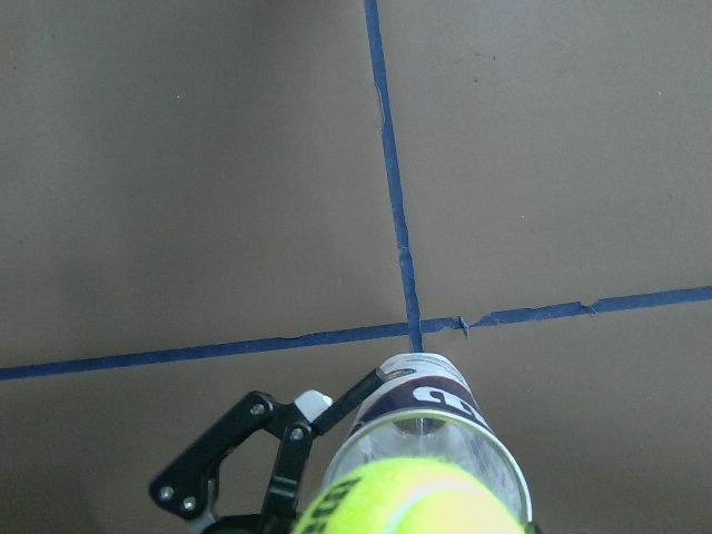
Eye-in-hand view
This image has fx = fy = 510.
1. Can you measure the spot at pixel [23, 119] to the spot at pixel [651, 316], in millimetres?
537 mm.
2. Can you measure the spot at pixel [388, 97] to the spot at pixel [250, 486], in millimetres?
328 mm.
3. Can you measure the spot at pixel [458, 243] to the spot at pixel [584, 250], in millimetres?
94 mm.
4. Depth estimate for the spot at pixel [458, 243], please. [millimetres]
400 mm.
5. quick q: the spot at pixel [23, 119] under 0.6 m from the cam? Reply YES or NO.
YES.
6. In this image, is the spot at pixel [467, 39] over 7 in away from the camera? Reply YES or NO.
YES.
